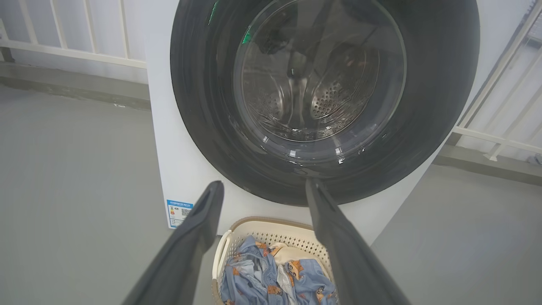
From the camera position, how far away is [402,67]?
339 millimetres

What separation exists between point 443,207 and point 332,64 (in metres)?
0.950

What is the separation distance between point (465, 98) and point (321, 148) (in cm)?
25.6

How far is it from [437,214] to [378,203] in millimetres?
587

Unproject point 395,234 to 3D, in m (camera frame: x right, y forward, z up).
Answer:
(0.449, 0.740, -0.315)

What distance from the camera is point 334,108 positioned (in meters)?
0.430

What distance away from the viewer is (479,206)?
0.963 m

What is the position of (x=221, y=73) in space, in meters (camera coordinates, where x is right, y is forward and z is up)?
(-0.082, 0.356, 0.122)

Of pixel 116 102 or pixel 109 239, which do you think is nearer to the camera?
pixel 109 239

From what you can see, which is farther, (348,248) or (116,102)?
(116,102)

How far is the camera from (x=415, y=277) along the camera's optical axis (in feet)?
1.975

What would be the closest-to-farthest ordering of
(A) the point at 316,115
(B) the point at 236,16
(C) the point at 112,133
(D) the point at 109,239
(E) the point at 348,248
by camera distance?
1. (E) the point at 348,248
2. (B) the point at 236,16
3. (A) the point at 316,115
4. (D) the point at 109,239
5. (C) the point at 112,133

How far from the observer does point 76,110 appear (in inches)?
41.58

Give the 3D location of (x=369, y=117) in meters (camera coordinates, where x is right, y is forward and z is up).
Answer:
(0.201, 0.422, 0.056)

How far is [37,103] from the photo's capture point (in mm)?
1025

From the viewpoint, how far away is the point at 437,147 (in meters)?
0.365

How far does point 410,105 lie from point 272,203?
13.97 inches

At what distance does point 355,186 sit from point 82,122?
48.23 inches

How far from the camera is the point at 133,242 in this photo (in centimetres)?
54.8

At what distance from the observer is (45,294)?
0.406m

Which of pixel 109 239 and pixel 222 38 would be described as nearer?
pixel 222 38

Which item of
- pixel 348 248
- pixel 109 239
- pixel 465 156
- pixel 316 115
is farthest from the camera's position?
pixel 465 156
